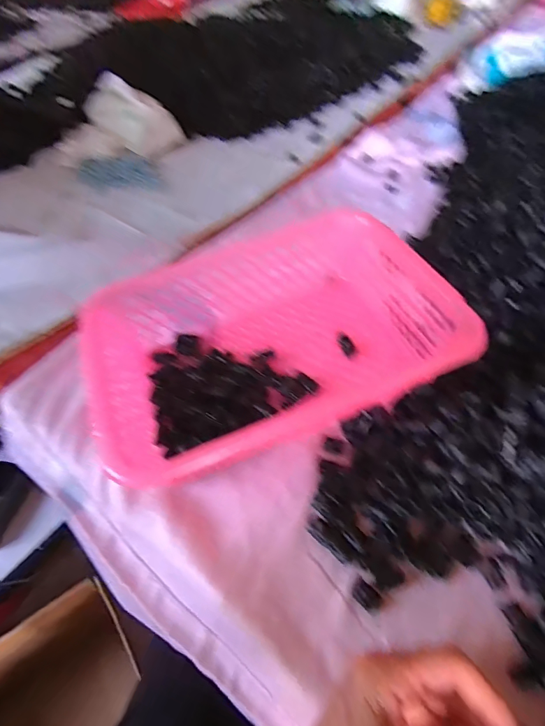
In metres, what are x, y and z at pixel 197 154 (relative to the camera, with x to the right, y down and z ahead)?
(-0.130, -0.360, 0.713)

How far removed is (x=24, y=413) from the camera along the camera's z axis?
399mm

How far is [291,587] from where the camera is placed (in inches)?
11.30

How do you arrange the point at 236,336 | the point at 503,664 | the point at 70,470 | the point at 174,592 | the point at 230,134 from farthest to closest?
the point at 230,134
the point at 236,336
the point at 70,470
the point at 174,592
the point at 503,664

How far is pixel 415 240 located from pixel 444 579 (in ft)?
1.272

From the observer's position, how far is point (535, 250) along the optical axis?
409 millimetres

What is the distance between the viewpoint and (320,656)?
0.261 meters

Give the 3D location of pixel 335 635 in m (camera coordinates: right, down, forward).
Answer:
(0.041, 0.176, 0.267)

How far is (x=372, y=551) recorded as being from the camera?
0.961 ft

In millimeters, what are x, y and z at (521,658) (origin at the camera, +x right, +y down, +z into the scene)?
(150, 178, 249)

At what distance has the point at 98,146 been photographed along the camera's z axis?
2.435 feet

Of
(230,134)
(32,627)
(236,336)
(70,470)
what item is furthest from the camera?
(230,134)

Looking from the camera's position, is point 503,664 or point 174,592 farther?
point 174,592

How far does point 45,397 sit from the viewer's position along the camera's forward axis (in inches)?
16.06

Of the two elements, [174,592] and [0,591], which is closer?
[174,592]

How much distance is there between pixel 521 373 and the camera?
33.6 cm

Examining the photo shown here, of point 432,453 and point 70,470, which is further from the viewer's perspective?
point 70,470

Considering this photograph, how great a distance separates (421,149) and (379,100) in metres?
0.255

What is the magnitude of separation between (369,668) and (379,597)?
71mm

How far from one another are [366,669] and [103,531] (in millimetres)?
229

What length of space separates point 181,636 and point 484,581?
211 millimetres

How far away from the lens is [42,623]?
1.951 ft

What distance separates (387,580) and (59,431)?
12.03 inches
